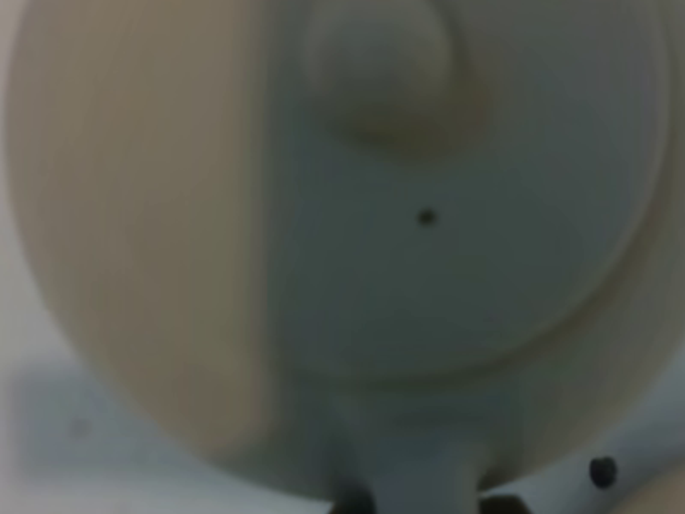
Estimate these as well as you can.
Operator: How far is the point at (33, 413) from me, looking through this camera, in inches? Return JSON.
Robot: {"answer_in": 8.2}
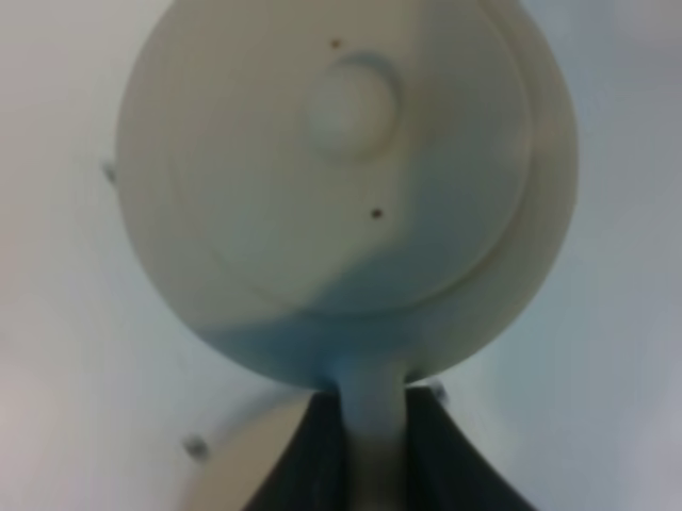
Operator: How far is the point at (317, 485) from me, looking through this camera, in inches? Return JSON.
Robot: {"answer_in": 3.4}
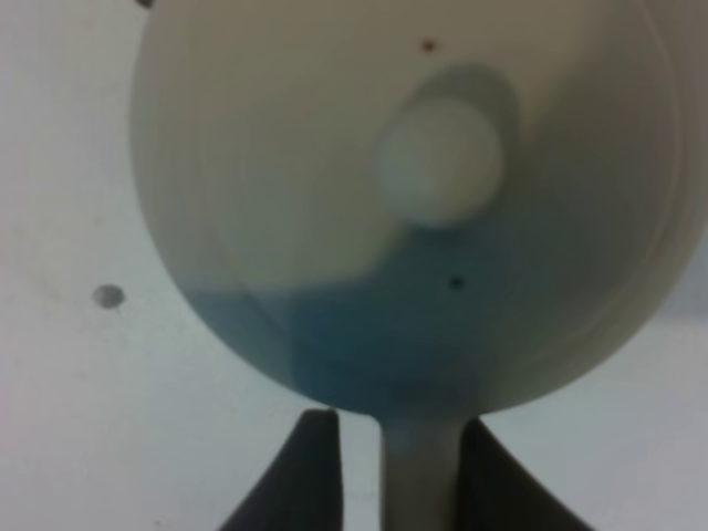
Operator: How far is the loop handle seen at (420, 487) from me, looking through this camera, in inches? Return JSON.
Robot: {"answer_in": 4.2}
